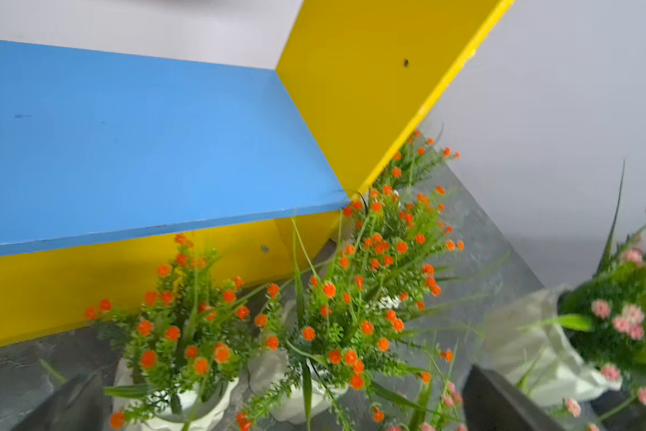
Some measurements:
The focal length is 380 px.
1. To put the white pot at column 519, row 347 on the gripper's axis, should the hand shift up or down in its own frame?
down
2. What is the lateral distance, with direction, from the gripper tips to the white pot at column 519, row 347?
221 millimeters to the right
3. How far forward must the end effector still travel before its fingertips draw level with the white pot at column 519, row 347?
~176 millimeters
